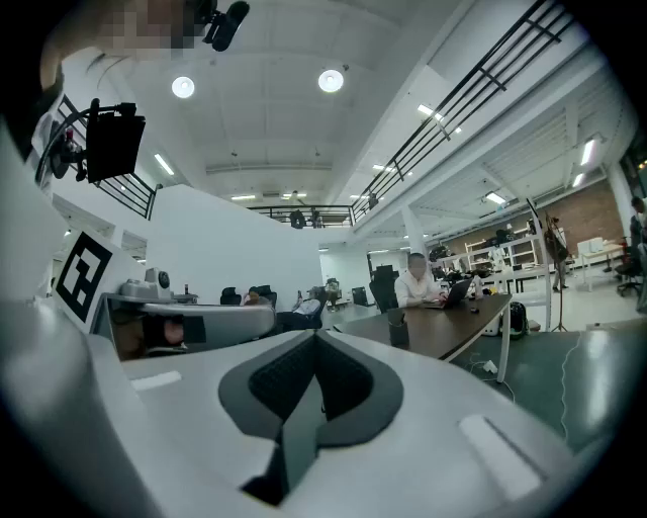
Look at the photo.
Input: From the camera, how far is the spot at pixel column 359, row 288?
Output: 5.83 metres.
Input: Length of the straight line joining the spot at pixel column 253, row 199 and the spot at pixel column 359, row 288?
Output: 6.49 metres.
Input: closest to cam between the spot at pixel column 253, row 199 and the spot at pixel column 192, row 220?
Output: The spot at pixel column 192, row 220.
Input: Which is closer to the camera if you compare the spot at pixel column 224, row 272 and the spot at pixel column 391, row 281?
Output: The spot at pixel column 391, row 281.
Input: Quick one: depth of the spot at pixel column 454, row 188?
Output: 2.59 metres.
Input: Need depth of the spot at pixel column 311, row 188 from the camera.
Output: 7.49 metres.
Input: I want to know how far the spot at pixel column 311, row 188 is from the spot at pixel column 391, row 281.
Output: 6.85 metres.
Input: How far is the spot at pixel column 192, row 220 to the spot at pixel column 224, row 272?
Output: 1.37 metres.
